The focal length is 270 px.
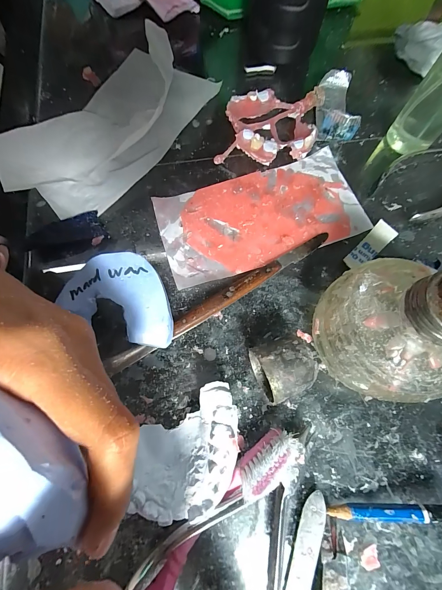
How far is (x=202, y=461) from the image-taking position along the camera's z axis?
0.136 meters

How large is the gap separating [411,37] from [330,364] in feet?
0.980

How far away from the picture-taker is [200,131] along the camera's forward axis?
22.9 cm

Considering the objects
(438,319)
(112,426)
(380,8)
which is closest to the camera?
(112,426)

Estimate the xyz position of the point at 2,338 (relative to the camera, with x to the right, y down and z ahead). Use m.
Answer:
(-0.067, 0.013, 0.082)

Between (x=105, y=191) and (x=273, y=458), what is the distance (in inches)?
8.09

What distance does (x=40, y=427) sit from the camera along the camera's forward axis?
0.084 m

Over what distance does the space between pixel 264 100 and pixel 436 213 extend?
160 millimetres

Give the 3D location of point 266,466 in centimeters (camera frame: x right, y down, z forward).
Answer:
(2.3, 8.5, 13.3)

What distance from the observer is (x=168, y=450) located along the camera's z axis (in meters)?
0.148

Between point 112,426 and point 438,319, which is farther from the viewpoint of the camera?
point 438,319

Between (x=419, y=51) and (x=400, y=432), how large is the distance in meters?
0.312

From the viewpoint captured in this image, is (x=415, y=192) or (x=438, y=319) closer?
(x=438, y=319)

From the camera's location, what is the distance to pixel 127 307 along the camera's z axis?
152 millimetres

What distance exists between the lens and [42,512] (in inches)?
2.80

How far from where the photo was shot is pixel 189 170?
0.215 m

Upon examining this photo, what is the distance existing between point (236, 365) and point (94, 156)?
0.606 ft

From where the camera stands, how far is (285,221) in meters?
0.194

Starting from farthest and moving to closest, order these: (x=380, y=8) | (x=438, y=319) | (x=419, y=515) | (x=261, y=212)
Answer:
(x=380, y=8)
(x=261, y=212)
(x=419, y=515)
(x=438, y=319)

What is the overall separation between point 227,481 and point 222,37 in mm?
376

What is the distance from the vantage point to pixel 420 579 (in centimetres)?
13.7

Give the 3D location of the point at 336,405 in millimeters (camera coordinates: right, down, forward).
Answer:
(70, 67, 162)

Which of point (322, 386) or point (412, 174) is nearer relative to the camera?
point (322, 386)
